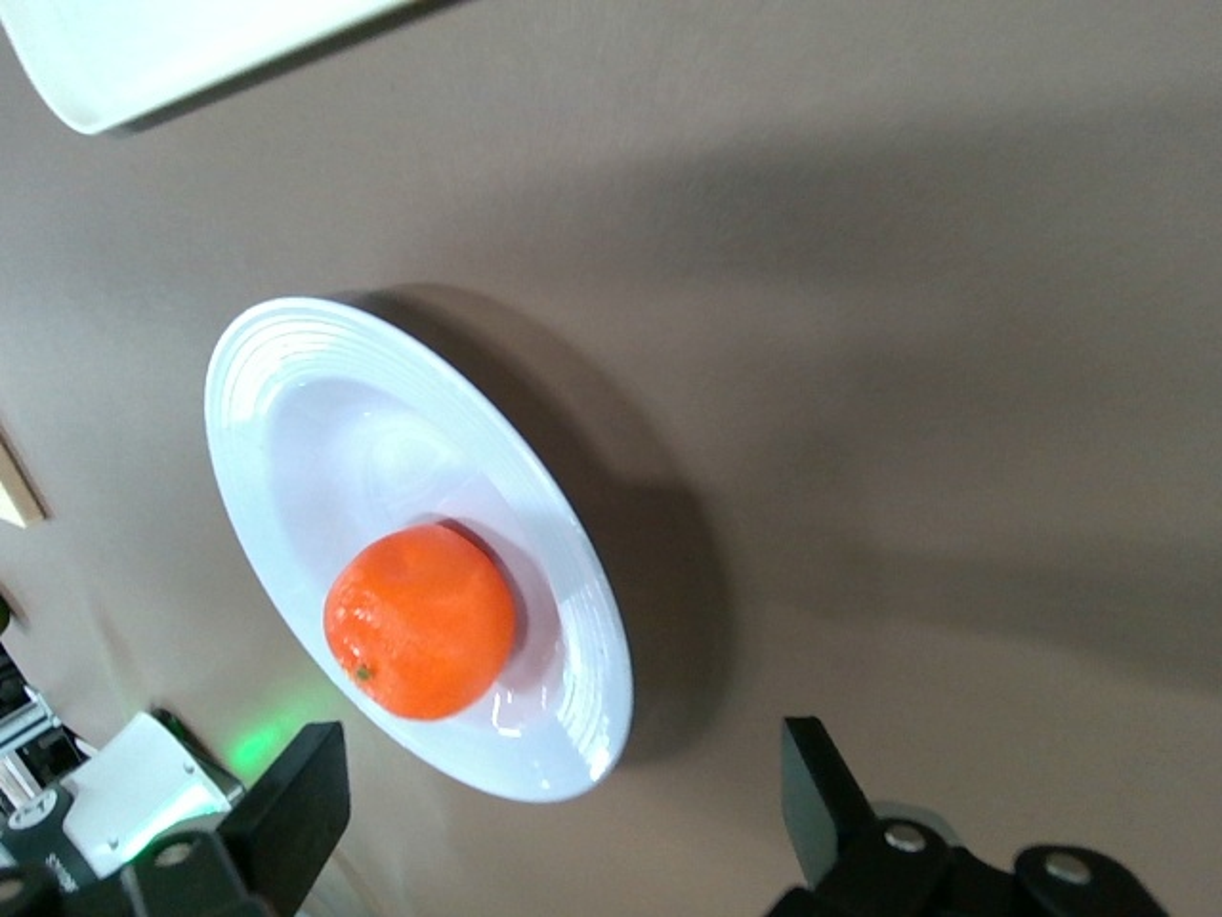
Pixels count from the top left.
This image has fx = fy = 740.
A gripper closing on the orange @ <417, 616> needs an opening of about 3 inches.
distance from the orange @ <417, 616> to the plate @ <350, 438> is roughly 3 inches
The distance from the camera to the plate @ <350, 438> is 12 inches.
